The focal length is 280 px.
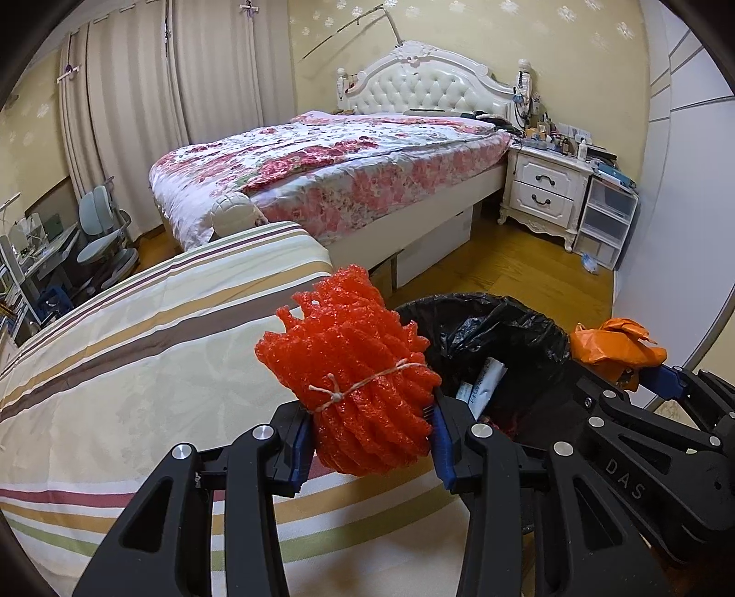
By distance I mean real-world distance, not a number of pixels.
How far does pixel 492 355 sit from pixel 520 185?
1559 millimetres

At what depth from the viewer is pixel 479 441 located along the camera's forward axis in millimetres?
69

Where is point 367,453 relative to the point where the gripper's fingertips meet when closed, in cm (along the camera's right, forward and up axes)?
(-0.1, -5.3, -0.9)

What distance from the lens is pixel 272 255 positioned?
294mm

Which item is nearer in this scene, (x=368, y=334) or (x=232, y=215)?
(x=368, y=334)

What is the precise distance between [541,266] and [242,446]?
160.0 cm

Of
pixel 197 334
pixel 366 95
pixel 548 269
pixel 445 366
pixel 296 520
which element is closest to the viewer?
pixel 296 520

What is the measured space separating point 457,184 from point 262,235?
103.1 centimetres

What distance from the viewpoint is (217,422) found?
0.480 feet

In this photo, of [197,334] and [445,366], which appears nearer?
[197,334]

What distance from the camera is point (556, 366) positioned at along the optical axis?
27.0cm

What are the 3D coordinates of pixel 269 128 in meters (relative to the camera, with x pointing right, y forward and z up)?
(-0.789, 1.758, 1.402)

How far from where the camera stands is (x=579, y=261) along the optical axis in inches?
53.02

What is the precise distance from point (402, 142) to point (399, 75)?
1.67 meters

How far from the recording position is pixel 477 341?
11.89 inches

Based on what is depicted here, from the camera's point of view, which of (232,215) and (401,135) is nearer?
(232,215)

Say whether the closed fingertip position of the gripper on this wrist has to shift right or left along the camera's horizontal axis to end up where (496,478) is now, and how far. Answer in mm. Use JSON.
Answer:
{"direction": "right", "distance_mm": 31}

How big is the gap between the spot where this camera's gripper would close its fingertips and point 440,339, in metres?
0.21

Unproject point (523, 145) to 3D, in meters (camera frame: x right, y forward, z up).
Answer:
(0.916, 1.307, 0.986)

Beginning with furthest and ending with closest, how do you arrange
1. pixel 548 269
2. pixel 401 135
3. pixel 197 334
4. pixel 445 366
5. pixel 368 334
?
1. pixel 548 269
2. pixel 401 135
3. pixel 445 366
4. pixel 197 334
5. pixel 368 334

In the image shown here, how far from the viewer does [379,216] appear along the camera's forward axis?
84.4 centimetres

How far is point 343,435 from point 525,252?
1.65 meters

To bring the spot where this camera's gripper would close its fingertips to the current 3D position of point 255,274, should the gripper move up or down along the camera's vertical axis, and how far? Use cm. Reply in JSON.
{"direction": "up", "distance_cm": 6.9}

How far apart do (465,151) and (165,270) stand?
117.7 centimetres

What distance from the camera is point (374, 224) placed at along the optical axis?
33.29 inches

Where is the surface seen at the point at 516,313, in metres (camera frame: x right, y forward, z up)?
(0.170, 0.302, -0.006)

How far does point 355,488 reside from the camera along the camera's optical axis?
0.396ft
